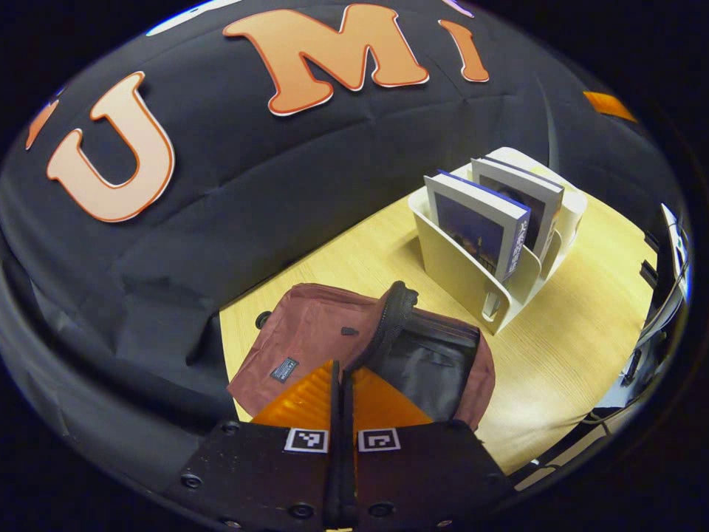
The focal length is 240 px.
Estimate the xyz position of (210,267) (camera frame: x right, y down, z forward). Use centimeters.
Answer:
(-32.9, 0.3, 46.8)

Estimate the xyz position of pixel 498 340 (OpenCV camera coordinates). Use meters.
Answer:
(0.262, 0.148, 0.347)

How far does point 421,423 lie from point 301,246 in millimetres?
537

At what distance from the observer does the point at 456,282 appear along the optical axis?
395 mm

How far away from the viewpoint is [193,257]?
0.43m

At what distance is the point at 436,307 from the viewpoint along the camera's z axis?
1.447 feet

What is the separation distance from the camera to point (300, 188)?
445 millimetres

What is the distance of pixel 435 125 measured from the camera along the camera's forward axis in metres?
0.47

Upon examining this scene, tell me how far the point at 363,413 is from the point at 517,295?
41.5cm

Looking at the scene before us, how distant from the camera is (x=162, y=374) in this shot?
1.334 ft

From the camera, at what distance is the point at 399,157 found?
0.50 metres

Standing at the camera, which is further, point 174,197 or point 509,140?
point 509,140

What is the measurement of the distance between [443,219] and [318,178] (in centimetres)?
26.1

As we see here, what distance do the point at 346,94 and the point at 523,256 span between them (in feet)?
1.42

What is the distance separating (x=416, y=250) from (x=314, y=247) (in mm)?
255

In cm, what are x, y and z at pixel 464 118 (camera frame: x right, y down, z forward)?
(31.5, -46.1, 48.0)

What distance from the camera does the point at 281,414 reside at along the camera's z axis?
8.1 centimetres

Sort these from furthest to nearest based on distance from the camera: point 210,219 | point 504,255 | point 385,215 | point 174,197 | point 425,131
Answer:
point 385,215, point 425,131, point 210,219, point 174,197, point 504,255

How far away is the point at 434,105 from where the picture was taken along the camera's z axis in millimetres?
411

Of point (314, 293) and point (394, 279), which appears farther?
point (394, 279)

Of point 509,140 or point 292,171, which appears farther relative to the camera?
point 509,140

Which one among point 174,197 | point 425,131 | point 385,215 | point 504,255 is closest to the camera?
point 504,255

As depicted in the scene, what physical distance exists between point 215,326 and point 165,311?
0.534 feet
